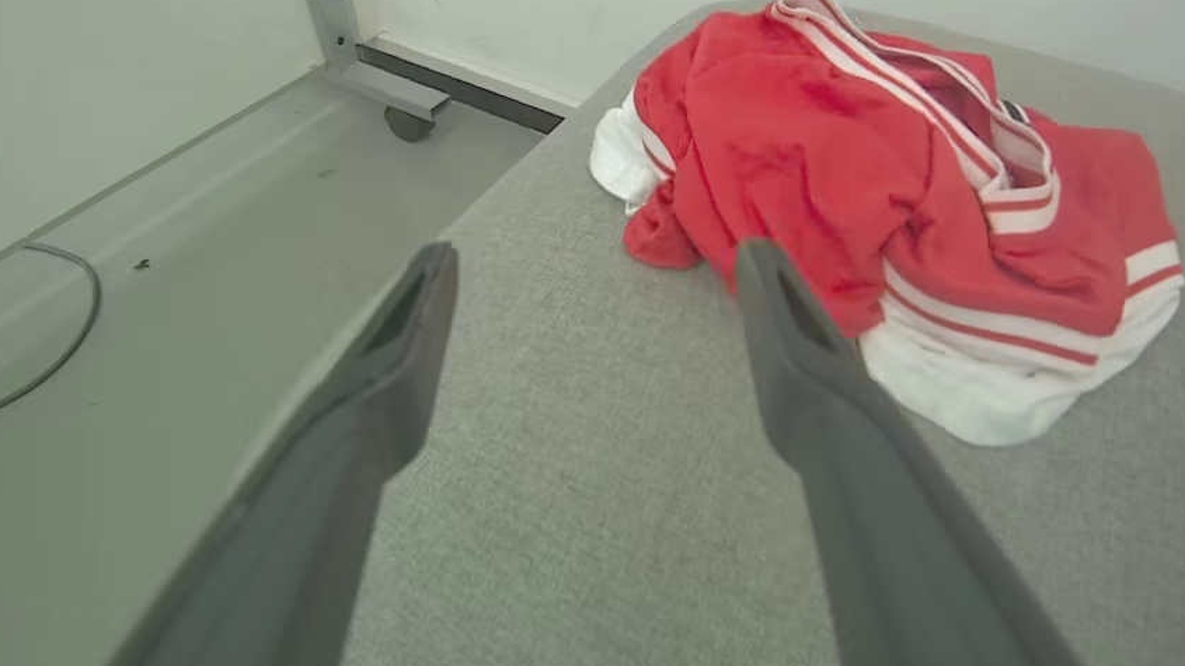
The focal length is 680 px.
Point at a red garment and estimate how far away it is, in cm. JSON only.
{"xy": [896, 185], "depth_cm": 24.9}
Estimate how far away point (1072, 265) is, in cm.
24.1
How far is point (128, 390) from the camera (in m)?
0.689
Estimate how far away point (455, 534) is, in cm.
22.6
